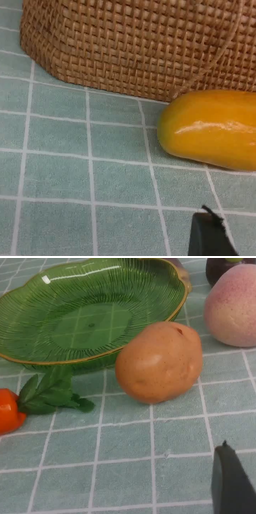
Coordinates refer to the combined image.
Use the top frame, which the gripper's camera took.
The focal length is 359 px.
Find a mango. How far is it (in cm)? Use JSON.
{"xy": [229, 129], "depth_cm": 26.0}
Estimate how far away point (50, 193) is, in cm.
24.2
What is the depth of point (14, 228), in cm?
21.8
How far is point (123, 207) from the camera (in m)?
0.250
